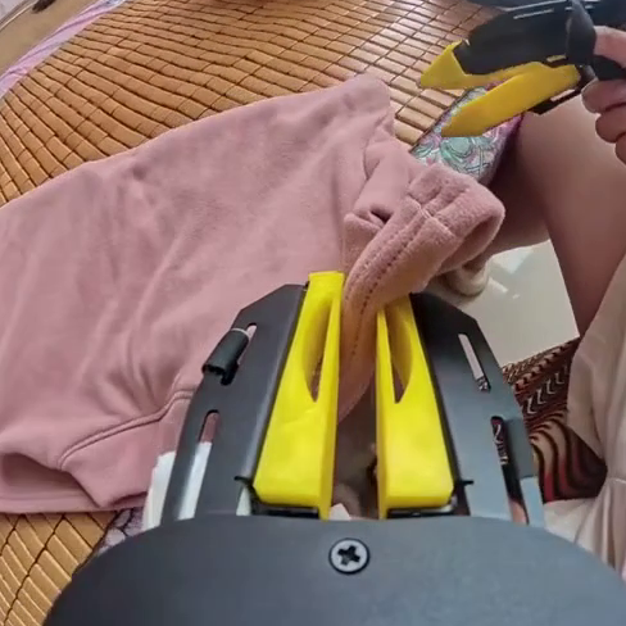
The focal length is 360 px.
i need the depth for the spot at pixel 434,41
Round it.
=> The spot at pixel 434,41 sits about 0.45 m away.
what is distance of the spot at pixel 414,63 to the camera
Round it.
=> It's 0.43 m away.
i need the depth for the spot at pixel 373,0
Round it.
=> I'd estimate 0.51 m.
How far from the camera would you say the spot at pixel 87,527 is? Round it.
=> 0.29 m from the camera.
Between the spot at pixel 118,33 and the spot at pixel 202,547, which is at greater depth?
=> The spot at pixel 118,33 is further.
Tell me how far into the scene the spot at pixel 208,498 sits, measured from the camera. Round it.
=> About 0.06 m.
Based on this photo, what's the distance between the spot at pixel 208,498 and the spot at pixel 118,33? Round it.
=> Close to 0.96 m.
